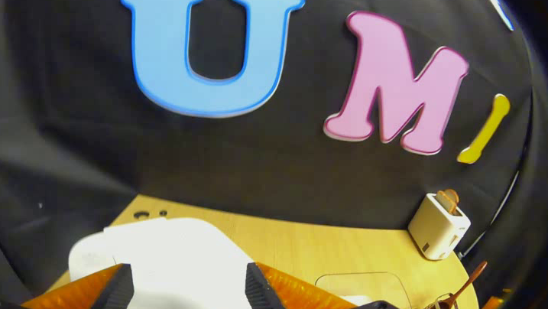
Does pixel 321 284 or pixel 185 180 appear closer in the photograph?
pixel 321 284

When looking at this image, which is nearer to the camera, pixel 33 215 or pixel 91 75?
pixel 91 75

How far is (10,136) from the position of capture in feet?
1.087

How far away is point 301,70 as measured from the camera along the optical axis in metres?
0.426

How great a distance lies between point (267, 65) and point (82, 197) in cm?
63.5

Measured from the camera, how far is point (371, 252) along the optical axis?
629 mm

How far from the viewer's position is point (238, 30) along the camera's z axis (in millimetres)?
372

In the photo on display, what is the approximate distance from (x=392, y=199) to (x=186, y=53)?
654mm

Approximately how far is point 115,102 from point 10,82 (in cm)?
31.3

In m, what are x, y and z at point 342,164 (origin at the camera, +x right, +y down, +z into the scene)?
(0.162, 0.025, 0.557)

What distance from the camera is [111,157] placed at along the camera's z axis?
1.650 feet

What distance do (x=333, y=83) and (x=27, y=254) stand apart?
0.945m

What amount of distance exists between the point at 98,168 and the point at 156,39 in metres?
0.421

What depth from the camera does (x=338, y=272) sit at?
1.761 ft

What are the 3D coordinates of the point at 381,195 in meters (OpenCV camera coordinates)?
(0.307, 0.119, 0.629)

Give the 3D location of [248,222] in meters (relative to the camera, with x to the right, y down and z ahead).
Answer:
(-0.066, 0.218, 0.668)

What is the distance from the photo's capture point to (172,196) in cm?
61.5

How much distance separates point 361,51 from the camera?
1.339ft

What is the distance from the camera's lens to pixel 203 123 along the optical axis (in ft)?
1.532

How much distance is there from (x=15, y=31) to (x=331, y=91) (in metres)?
0.729

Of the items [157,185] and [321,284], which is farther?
[157,185]
